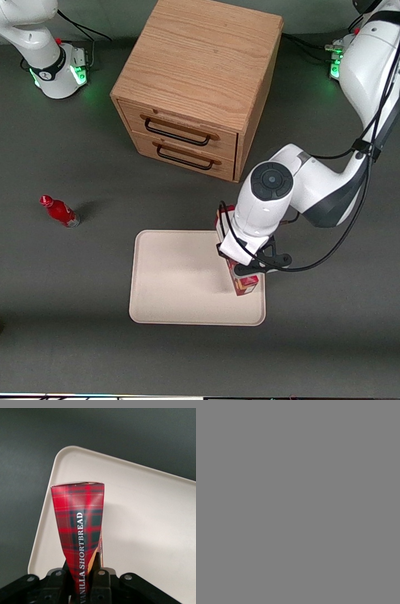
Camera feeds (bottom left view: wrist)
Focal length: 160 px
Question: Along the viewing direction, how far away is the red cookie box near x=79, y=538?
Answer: Its depth is about 12.2 cm.

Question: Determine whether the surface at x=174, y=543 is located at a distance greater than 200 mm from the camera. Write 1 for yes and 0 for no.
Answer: 1

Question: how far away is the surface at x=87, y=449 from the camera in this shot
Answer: Close to 30.0 cm.

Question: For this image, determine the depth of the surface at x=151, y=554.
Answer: 32.5 cm or so.

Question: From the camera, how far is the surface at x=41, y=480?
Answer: Looks like 29.3 cm.

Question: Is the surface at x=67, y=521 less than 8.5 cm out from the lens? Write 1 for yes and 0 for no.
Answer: 0

